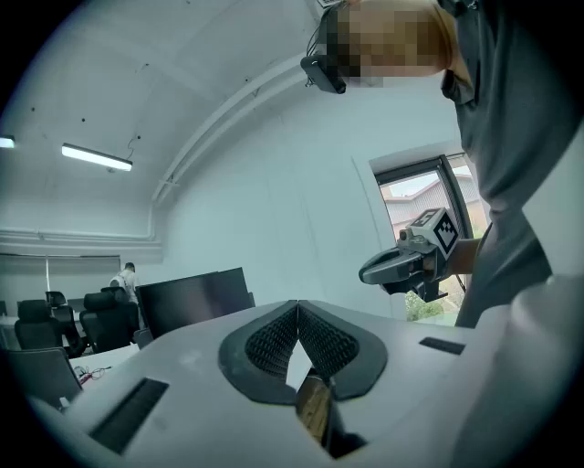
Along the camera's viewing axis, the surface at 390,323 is 6.3 centimeters out.
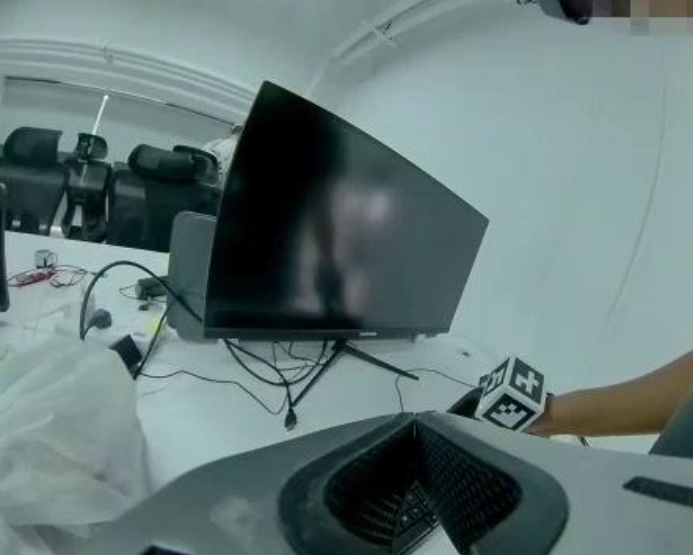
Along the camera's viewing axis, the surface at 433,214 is 48.8 centimeters out.
